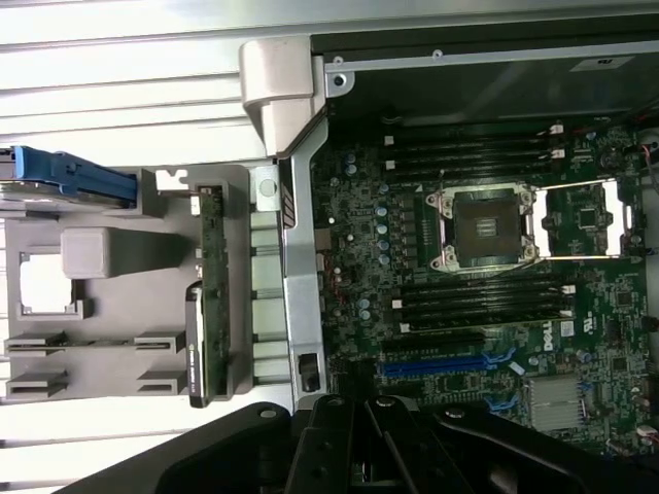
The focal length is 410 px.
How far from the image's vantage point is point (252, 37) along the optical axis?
364mm

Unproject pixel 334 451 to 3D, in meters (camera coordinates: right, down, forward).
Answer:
(0.001, 0.041, 0.083)

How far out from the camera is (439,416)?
0.336ft

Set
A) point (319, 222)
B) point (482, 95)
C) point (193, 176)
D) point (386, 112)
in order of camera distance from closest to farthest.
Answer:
point (193, 176) < point (482, 95) < point (386, 112) < point (319, 222)

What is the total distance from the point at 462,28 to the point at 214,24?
25.3cm

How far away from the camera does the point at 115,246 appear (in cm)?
23.2

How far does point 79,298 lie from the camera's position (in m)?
0.356

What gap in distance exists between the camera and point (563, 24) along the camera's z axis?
208mm

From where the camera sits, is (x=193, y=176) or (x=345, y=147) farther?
(x=345, y=147)

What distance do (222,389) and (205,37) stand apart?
30.8 cm

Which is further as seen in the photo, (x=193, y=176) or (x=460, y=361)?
(x=460, y=361)

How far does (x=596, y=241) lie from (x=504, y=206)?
0.294 feet

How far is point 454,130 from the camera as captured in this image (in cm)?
34.8

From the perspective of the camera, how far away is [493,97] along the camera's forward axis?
29.0 centimetres

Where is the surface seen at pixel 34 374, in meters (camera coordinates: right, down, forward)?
(-0.263, 0.109, 0.359)

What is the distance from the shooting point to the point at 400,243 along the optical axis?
350mm

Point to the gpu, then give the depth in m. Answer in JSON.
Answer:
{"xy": [212, 298], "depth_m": 0.302}

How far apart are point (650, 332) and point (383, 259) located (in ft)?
0.820
